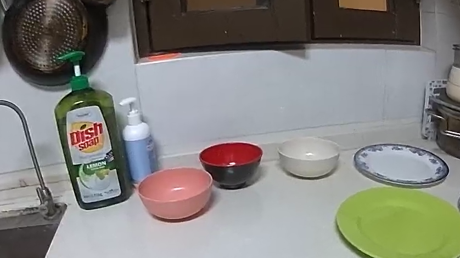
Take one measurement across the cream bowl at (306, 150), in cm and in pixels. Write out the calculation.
Real size ≈ 11.4 cm
Edge pixels: (279, 157), (338, 157)
Size in pixels = 338 - 279 = 59 px
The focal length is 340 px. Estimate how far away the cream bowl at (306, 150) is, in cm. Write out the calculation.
Distance = focal length * real size / size in pixels = 340 * 11.4 / 59 = 65.7 cm
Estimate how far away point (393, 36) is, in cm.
76.5
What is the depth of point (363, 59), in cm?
70.9
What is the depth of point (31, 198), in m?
0.67
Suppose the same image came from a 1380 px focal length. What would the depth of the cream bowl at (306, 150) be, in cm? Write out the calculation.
Distance = focal length * real size / size in pixels = 1380 * 11.4 / 59 = 266.6 cm
